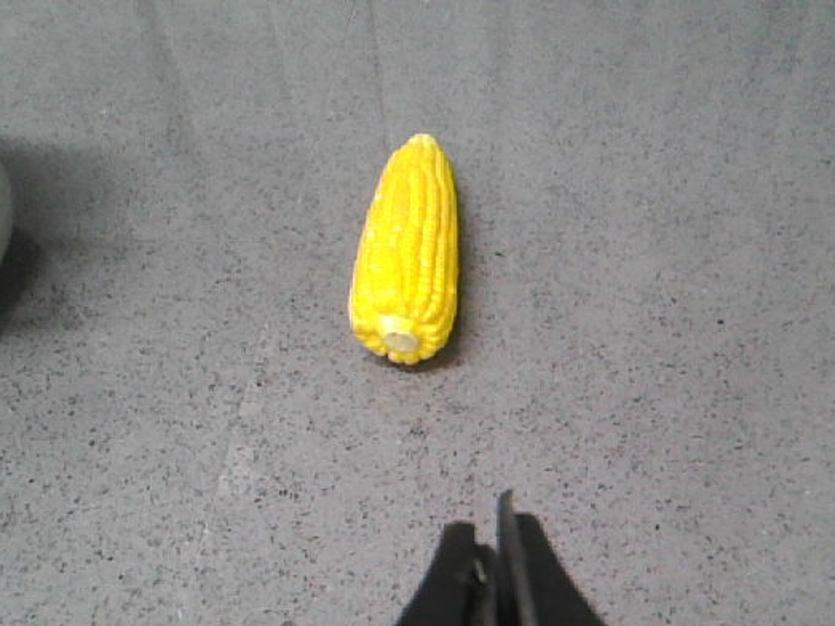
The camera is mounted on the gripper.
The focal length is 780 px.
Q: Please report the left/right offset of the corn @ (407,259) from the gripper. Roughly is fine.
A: 4 cm to the left
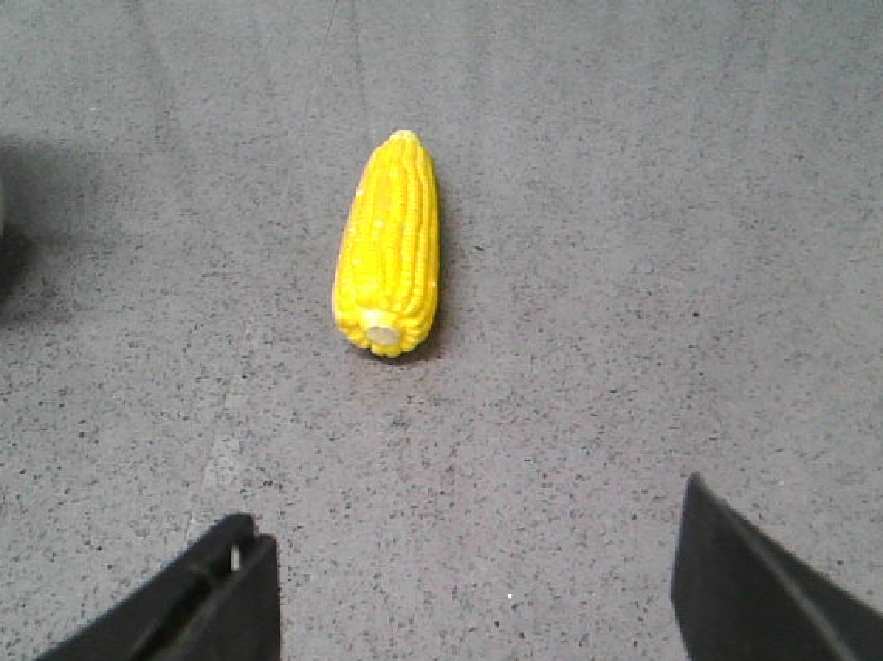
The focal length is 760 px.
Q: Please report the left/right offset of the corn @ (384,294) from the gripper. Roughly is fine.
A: 4 cm to the left
